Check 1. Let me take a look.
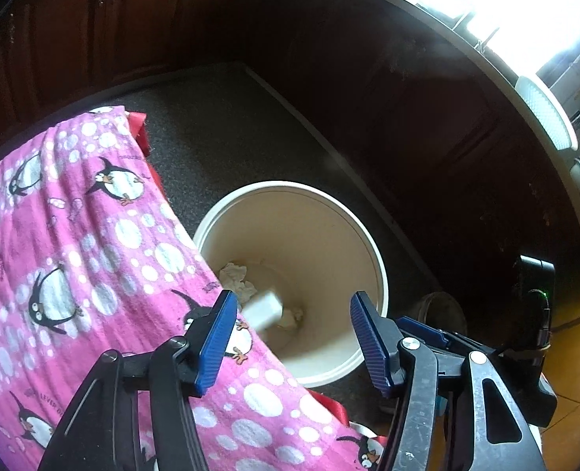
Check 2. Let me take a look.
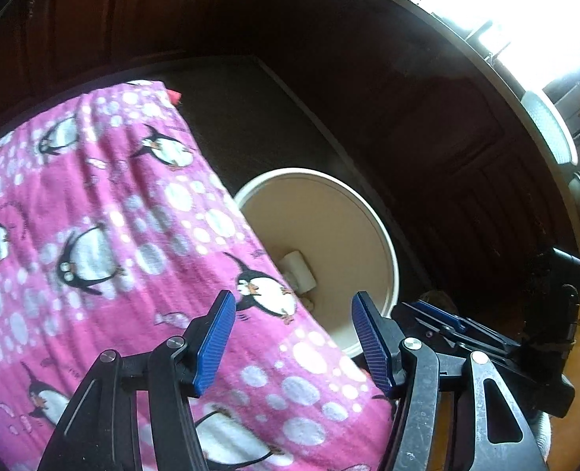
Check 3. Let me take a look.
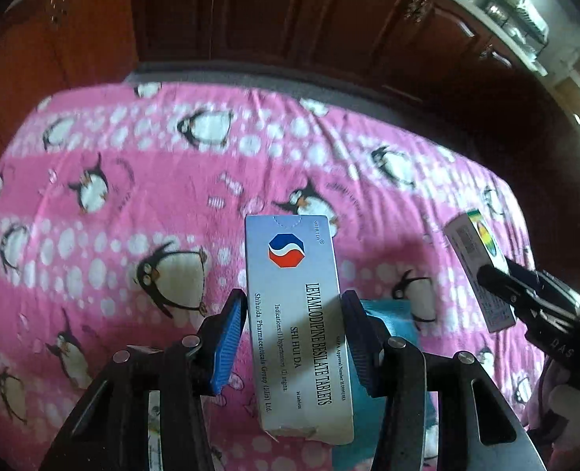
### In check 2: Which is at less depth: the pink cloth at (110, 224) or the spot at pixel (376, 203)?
pink cloth at (110, 224)

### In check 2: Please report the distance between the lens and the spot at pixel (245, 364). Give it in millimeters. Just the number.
127

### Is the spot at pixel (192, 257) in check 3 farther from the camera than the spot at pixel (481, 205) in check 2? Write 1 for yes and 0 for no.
0

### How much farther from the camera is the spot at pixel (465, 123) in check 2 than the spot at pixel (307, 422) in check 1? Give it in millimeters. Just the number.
487

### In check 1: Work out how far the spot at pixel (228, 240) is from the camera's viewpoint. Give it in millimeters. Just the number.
378

